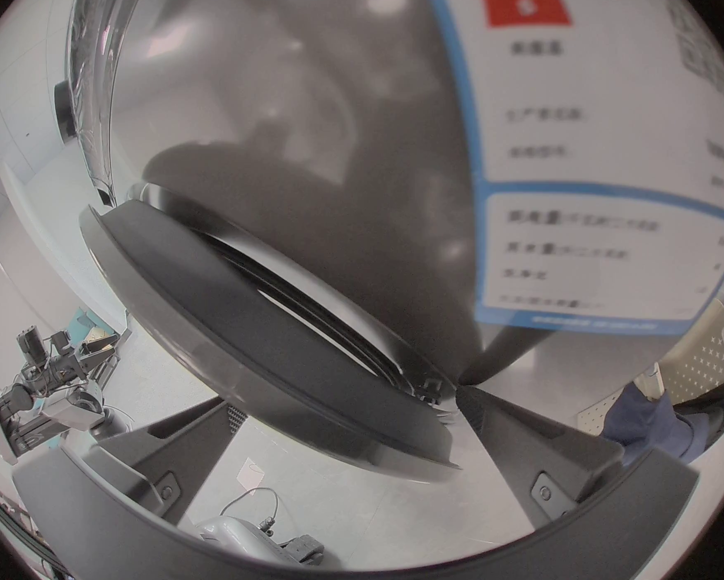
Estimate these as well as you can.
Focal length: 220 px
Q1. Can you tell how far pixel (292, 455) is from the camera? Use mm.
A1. 572 mm

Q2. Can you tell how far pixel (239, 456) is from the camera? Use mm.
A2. 598 mm

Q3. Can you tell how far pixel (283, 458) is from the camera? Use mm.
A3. 569 mm

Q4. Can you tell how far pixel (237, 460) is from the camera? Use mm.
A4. 587 mm

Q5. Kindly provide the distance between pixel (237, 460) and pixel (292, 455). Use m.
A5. 0.246 m

